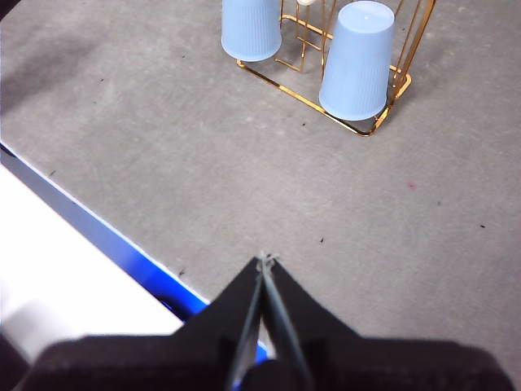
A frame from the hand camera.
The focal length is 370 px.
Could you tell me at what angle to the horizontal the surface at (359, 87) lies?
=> 77°
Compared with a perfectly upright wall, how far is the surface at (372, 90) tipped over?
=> 14°
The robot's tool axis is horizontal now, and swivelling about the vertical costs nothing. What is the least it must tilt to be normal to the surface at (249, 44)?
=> 11°
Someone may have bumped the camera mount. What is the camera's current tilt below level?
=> 65°
